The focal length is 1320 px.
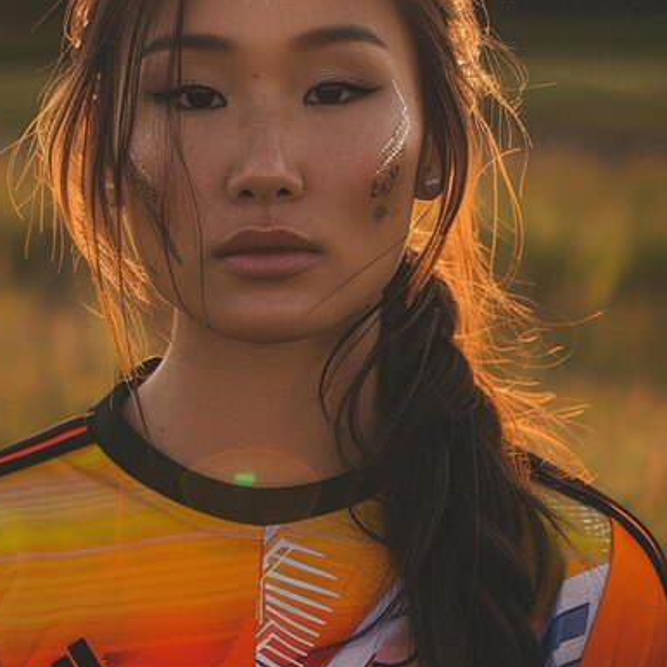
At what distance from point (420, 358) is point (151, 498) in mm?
413

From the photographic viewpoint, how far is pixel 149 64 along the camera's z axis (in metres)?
1.54

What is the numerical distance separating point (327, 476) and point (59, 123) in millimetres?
577

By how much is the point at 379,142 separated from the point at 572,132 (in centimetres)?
1874

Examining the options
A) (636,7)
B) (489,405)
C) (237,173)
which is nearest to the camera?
(237,173)

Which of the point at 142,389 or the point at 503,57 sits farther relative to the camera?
the point at 503,57

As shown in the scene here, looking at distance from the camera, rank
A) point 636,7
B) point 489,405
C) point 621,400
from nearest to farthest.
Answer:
1. point 489,405
2. point 621,400
3. point 636,7

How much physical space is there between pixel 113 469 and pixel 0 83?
28211 millimetres

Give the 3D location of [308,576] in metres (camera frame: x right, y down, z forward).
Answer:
(-0.03, 0.28, 1.53)

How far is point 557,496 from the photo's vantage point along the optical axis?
5.52ft

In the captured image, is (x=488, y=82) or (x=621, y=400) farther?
(x=621, y=400)

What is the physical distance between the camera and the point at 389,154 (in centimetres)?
155

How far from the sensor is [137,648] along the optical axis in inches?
59.5

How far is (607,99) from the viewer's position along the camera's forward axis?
81.3 ft

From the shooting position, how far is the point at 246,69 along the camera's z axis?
1499 millimetres

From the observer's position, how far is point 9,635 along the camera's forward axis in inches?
59.1

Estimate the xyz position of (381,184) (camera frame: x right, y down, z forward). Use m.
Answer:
(0.06, -0.17, 1.54)

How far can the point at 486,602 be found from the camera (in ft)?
5.11

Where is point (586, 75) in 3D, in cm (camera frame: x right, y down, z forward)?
(446, -455, 2329)

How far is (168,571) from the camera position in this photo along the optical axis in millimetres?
1518

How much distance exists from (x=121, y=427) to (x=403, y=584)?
39 centimetres

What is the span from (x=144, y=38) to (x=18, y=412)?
107 inches

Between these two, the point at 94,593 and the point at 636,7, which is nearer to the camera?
the point at 94,593
